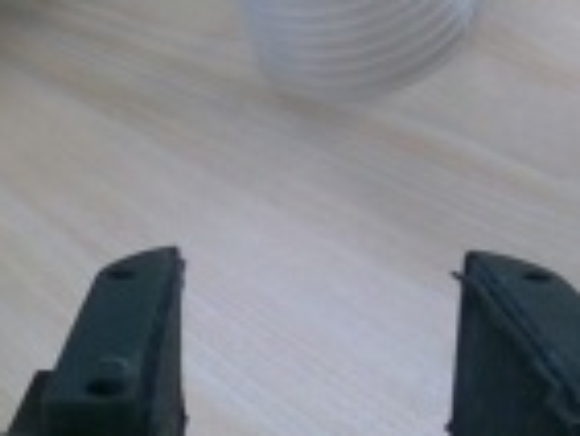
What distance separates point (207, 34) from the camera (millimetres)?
291 mm from the camera.
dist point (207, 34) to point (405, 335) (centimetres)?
That's roughly 13.5 cm.
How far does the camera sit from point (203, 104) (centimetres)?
The depth is 27.0 cm.
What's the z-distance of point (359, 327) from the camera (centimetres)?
Somewhere near 20.5 cm.
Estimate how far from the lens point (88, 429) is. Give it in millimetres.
It's roughly 72 mm from the lens.
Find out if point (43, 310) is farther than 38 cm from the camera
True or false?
false
